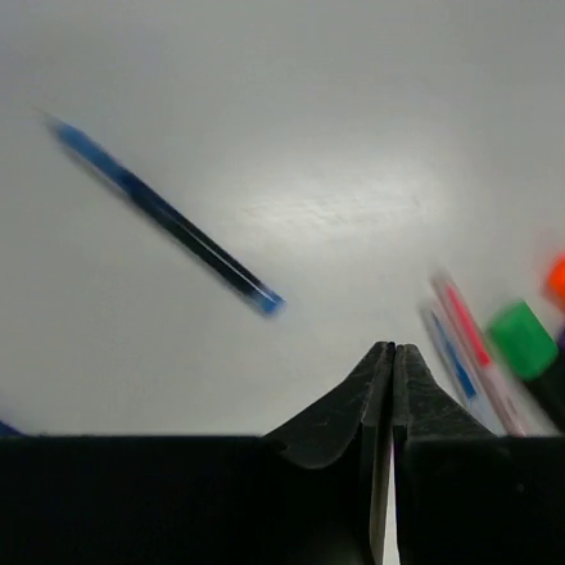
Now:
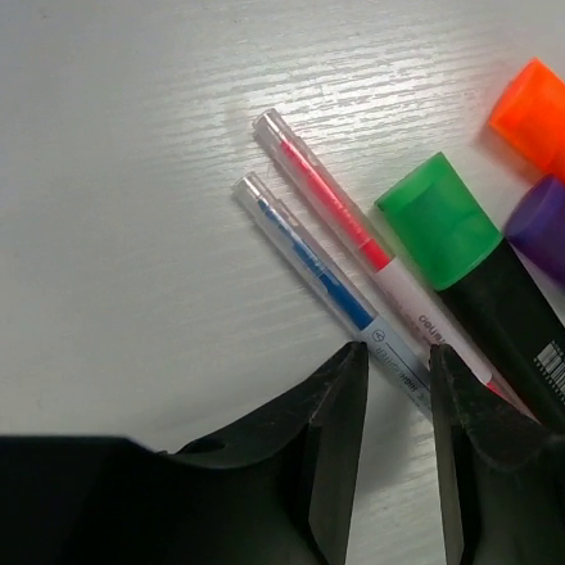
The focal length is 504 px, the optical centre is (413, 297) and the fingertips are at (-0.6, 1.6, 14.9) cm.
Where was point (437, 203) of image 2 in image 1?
[522, 329]
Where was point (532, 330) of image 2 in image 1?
out of view
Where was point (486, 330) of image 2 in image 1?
[549, 404]
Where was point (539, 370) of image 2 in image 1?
out of view
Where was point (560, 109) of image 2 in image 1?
out of view
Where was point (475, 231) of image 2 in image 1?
[543, 345]
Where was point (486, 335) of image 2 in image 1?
[549, 407]
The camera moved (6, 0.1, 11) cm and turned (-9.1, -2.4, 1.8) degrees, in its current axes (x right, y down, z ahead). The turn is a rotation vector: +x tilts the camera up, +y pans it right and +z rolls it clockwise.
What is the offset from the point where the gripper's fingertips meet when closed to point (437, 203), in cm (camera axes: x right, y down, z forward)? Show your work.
In image 1: (522, 329)
Lens distortion: small
With the camera's turn undone = (522, 329) rotated by (9.1, 2.4, -1.8) degrees = (544, 245)
Disparity in x = 544 − 437 = 107 px
Pixels from centre = 544 − 413 = 131 px
Depth = (focal length × move right − pixels from centre × move ahead) / disparity = (504 × 6 − 131 × 11) / 107 = (3024 − 1441) / 107 = 1583 / 107 = 14.8 cm
Right of the camera = (x − centre x) × depth / focal length = (437 − 413) × 14.8 / 504 = 0.7 cm
Down from the camera = (y − centre y) × depth / focal length = (203 − 297) × 14.8 / 504 = -2.8 cm
Offset = (right, down, depth) − fingertips = (0.7, -2.8, 14.8) − (-0.6, 1.6, 14.9) = (1.3, -4.4, -0.1) cm
Is that point where the fingertips would close? no
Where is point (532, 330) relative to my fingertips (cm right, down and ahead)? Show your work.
In image 1: out of view, so can't triangulate
Estimated depth ≈ 15.2 cm
Right of the camera = (x − centre x) × depth / focal length = (532 − 413) × 15.2 / 504 = 3.6 cm
Down from the camera = (y − centre y) × depth / focal length = (330 − 297) × 15.2 / 504 = 1.0 cm
Offset = (right, down, depth) − fingertips = (3.6, 1.0, 15.2) − (-0.6, 1.6, 14.9) = (4.2, -0.6, 0.3) cm
Is that point where the fingertips would close? maybe
